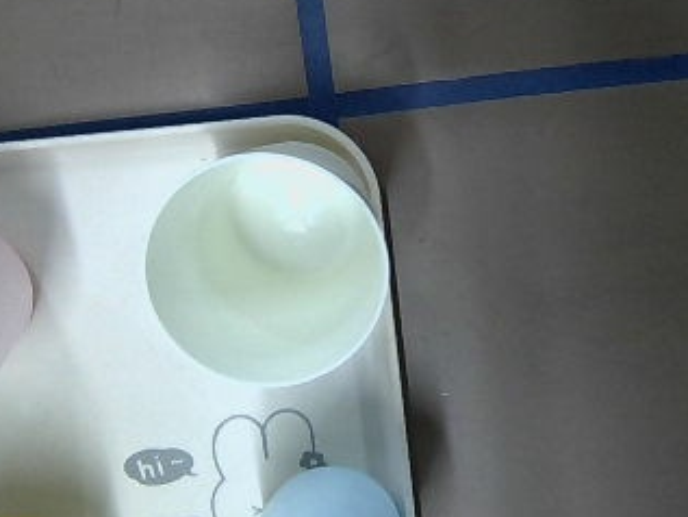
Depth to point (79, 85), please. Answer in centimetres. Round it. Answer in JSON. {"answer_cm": 40}
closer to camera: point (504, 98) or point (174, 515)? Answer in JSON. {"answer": "point (504, 98)"}
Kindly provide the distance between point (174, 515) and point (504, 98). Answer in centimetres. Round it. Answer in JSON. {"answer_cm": 22}
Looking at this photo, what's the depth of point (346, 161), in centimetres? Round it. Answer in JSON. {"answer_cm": 39}
